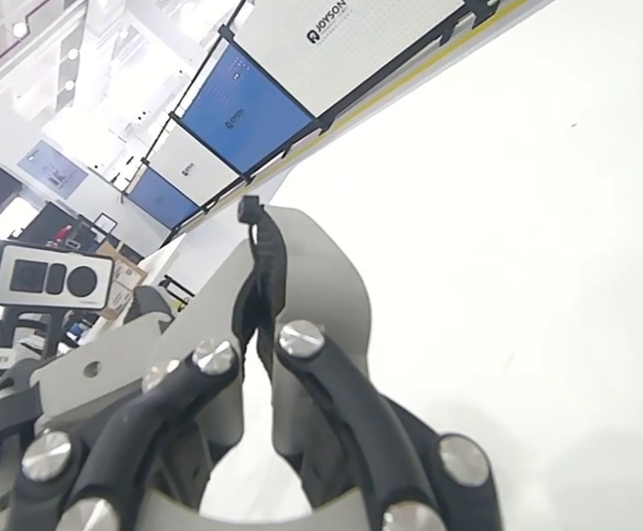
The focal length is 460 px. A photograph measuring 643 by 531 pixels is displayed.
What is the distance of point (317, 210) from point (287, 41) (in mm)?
2706

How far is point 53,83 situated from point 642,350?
7652mm

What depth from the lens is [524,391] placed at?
21.8 centimetres

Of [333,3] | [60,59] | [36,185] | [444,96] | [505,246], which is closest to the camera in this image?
[505,246]

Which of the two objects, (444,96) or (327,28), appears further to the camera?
(327,28)

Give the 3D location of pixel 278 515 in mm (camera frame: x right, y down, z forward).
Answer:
(-29, 162, 285)

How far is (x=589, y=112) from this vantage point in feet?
1.005

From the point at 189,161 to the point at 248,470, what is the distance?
14.476ft

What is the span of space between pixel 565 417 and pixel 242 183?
14.176 ft

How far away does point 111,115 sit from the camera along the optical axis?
6054 mm

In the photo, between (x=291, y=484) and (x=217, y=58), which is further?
(x=217, y=58)

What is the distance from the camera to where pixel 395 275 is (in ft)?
1.173

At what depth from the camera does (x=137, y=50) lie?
5.945 metres

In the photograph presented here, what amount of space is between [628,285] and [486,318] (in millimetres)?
68

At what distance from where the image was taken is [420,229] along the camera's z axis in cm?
37.1

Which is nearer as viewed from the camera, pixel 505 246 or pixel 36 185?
pixel 505 246

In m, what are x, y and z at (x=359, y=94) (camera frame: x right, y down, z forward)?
(0.271, -1.223, 3.008)

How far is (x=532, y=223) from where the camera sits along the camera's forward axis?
0.930 feet

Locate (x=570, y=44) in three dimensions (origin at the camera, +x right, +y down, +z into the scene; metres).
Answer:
(0.200, -0.181, 0.366)

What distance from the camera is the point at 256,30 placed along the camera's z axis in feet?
9.362

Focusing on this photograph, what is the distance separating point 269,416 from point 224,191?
14.544 feet

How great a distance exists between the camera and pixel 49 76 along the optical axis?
584.8 cm

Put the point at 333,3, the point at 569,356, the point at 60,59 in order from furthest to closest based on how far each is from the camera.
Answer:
the point at 60,59
the point at 333,3
the point at 569,356
